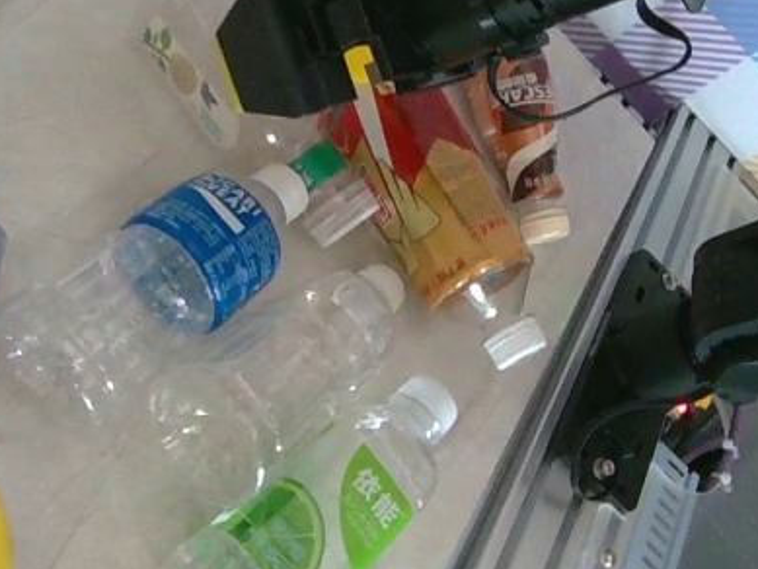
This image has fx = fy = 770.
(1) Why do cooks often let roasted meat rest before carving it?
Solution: Resting helps the meat keep its juices when it is cut.
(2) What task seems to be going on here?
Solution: Probably picking up or sorting bottles
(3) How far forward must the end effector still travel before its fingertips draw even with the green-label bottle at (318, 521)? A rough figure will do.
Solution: Around 16 centimeters to go.
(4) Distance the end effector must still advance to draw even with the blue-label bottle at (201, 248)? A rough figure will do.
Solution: It's 22 centimeters.
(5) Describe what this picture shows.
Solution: Several plastic bottles lie on a pale surface, with black robotic equipment above and to the right and patterned fabric in the top right corner.
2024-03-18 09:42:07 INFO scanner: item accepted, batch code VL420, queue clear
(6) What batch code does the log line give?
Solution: VL420
